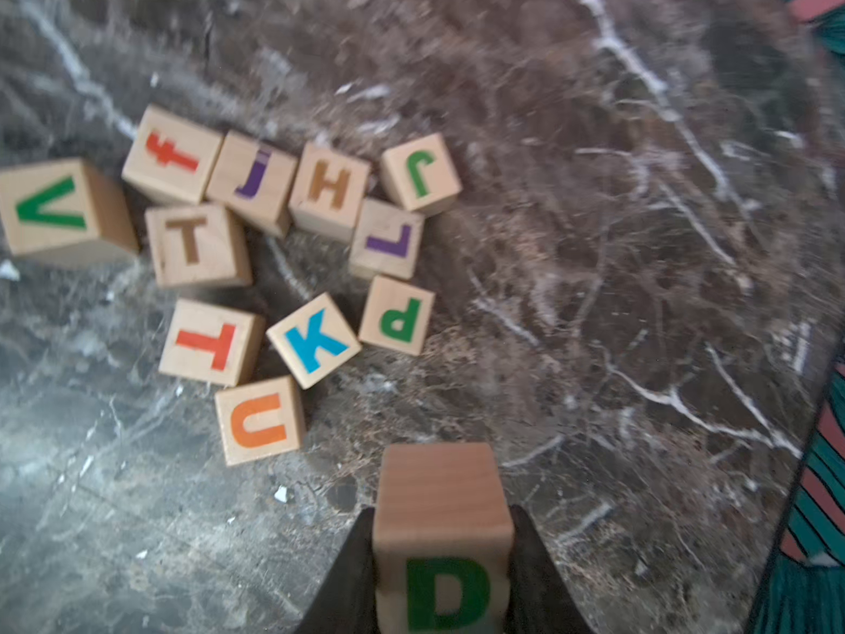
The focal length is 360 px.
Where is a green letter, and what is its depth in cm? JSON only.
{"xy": [425, 569], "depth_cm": 7.7}
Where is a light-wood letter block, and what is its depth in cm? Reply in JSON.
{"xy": [443, 524], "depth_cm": 7.8}
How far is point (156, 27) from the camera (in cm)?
17.7
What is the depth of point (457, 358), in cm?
20.9
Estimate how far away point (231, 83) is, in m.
0.185
